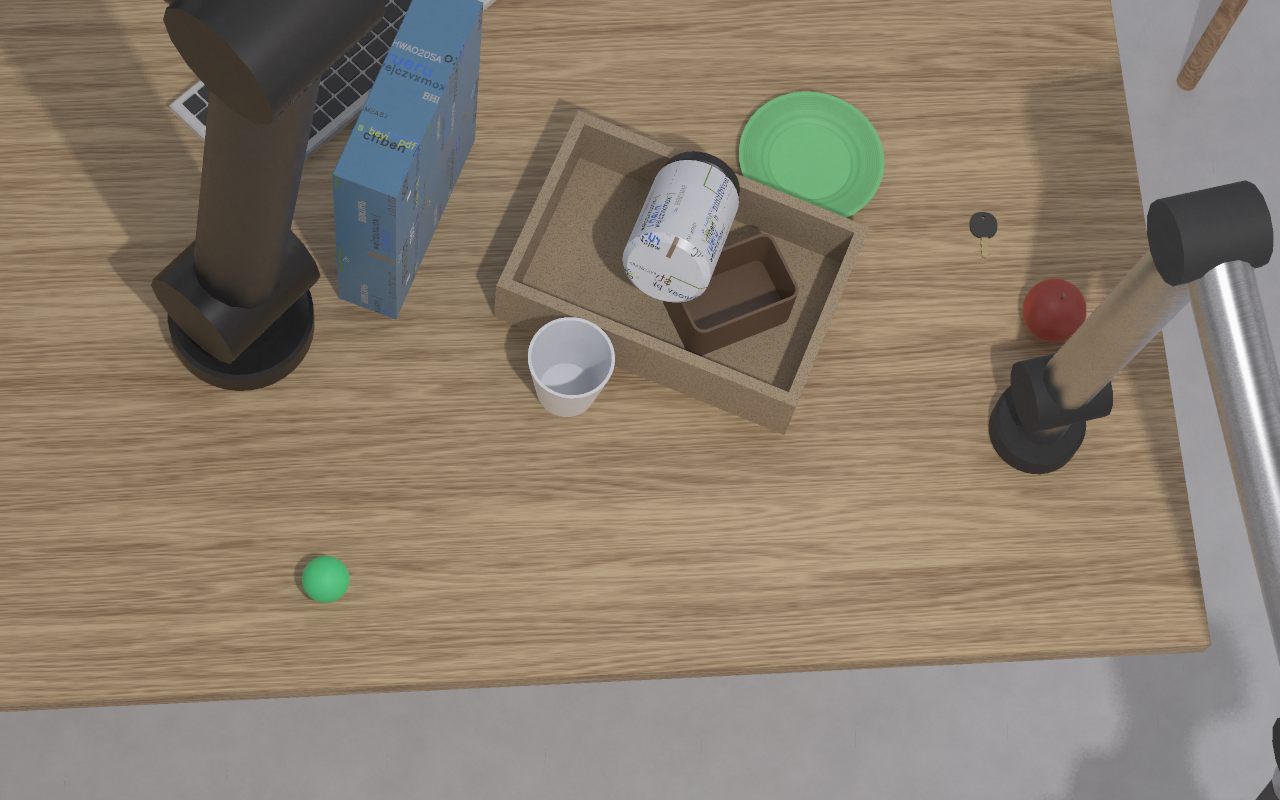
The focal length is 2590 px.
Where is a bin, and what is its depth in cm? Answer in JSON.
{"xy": [737, 297], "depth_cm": 250.1}
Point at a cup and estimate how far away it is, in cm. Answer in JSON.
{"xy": [570, 364], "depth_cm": 246.3}
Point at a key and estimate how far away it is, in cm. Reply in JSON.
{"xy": [983, 229], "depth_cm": 255.3}
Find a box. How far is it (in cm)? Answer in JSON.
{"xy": [406, 152], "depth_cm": 223.1}
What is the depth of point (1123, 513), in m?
2.462
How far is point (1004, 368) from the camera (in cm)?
250.5
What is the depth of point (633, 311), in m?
2.489
